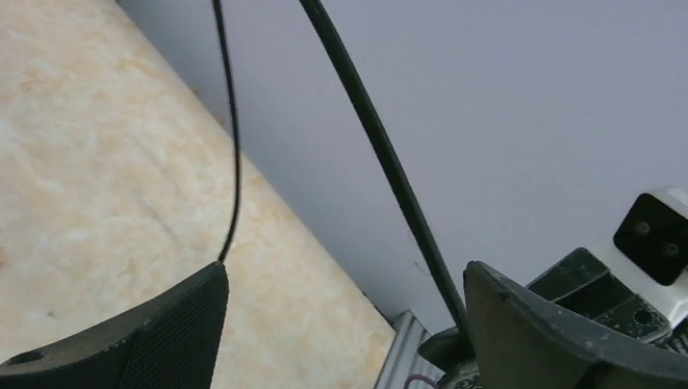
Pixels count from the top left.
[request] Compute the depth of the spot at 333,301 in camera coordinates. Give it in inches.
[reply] Estimated at 25.0 in.
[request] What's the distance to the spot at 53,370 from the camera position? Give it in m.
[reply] That's 0.061 m.
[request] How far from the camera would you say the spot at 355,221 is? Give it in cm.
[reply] 74.8 cm.
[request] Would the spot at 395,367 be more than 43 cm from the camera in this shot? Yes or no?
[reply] yes
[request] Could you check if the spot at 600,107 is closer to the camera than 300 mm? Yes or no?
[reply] no
